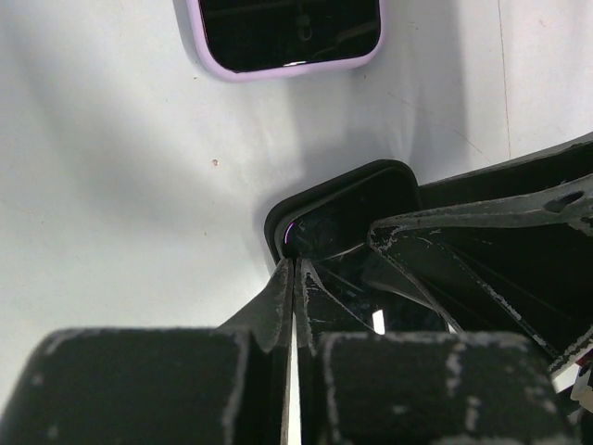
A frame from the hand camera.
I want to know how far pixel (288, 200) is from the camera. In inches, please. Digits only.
6.2
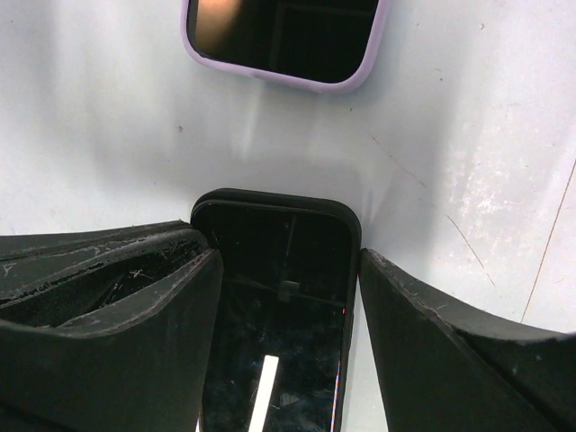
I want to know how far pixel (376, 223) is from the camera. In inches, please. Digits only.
5.8
